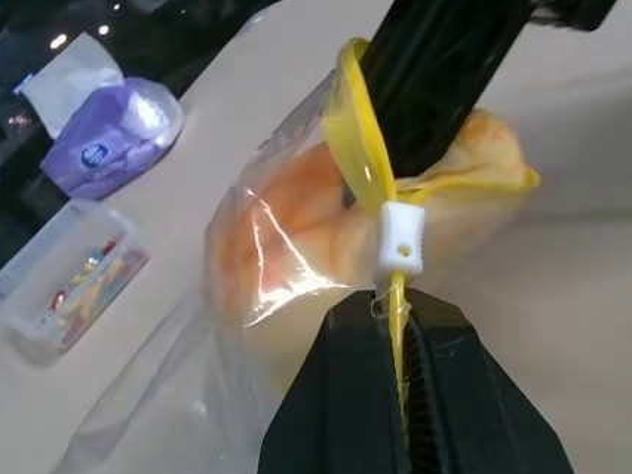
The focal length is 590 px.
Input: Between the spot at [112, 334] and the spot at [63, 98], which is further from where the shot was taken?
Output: the spot at [63, 98]
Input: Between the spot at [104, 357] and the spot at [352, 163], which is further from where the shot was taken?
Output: the spot at [104, 357]
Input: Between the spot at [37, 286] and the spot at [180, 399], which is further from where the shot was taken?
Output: the spot at [37, 286]
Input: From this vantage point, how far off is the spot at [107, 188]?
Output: 56.3 centimeters
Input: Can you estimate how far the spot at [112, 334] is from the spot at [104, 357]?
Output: 2.1 centimeters
